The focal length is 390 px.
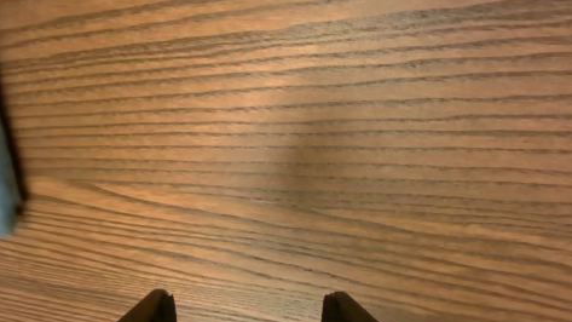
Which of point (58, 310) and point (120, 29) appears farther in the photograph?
point (58, 310)

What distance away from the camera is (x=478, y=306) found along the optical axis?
0.228 meters

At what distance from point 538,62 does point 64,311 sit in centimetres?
31.9

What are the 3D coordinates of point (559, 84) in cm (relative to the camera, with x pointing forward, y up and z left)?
(21.1, 3.9, -13.7)

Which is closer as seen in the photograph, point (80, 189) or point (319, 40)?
point (319, 40)

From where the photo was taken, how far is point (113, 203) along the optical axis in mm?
238

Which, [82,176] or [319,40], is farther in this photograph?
[82,176]

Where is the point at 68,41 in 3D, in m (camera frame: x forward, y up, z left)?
(0.227, 0.073, 0.133)

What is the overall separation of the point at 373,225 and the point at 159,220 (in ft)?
0.420

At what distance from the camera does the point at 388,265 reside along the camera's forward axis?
0.229m

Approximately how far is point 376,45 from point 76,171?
0.194 metres

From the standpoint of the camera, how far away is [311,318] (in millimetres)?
237

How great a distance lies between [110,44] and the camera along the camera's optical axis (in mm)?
226

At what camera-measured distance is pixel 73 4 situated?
8.84 inches

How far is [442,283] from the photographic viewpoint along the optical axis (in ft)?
0.750

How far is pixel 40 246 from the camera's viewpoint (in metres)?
0.246

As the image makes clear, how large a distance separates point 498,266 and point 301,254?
0.352ft

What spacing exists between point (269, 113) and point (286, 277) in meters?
0.098

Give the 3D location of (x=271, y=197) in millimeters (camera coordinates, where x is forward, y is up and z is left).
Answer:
(230, -22, 9)

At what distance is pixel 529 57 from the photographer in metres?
0.210

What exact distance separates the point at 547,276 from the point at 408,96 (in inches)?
4.84
